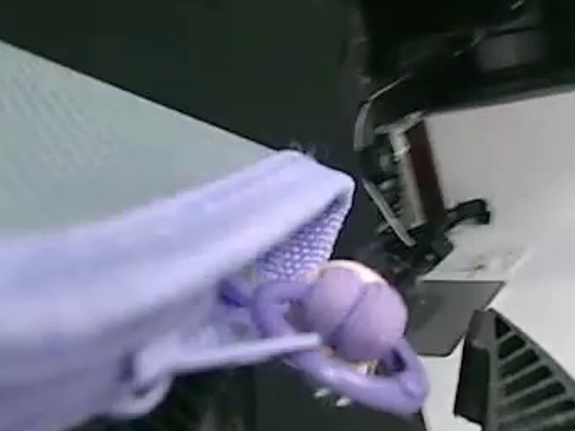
camera to the spot at 61,54 distance pls
Report lengths in centimeters. Number only. -> 30.3
Report the point-to-point distance between the spot at 478,203 and the spot at 512,160. Report lengths in centimeters. Number only. -> 12.4
The spot at 94,42 to the spot at 466,155, how far? Report lengths in centimeters. Number only. -> 144.7
For the spot at 113,36 and the spot at 478,203, which is farther from the camera? -> spot at 478,203
Which is at a greater distance from the camera, the spot at 362,232 or the spot at 94,42? -> spot at 362,232
